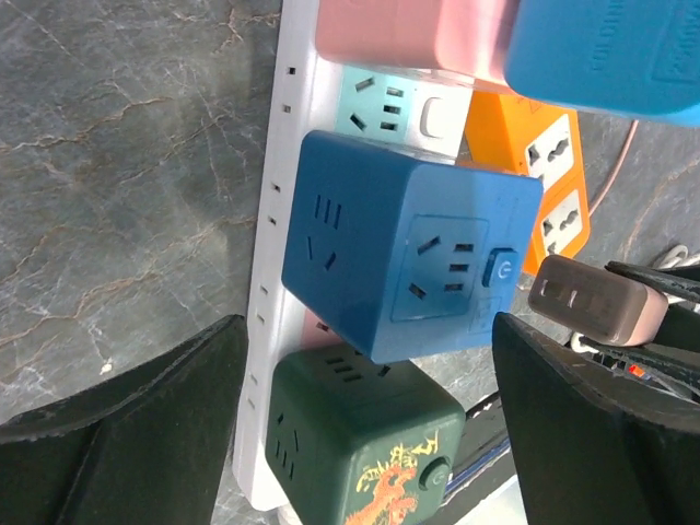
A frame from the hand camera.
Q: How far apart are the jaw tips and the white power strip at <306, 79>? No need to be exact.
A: roughly 3 inches
